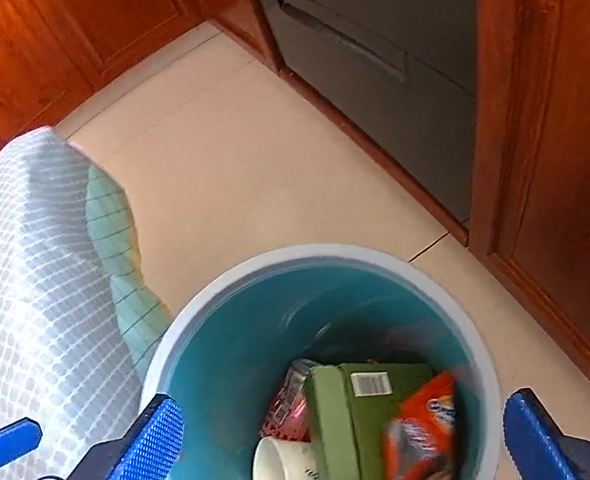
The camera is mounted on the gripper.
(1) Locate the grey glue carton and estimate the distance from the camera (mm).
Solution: The camera can't see the grey glue carton from here.
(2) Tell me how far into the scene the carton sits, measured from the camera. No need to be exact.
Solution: 290mm
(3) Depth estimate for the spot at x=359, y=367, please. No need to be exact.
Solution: 324mm
